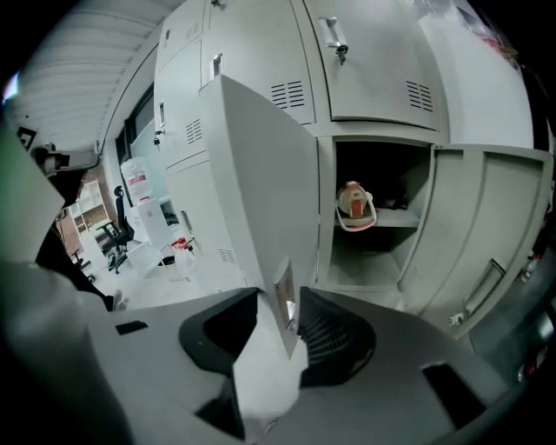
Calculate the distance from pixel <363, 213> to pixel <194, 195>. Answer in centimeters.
54.9

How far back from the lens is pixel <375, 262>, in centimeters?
42.7

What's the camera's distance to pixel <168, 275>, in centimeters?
107.1

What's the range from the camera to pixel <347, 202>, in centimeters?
32.1

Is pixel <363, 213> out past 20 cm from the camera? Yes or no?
yes

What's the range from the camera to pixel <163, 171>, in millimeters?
414

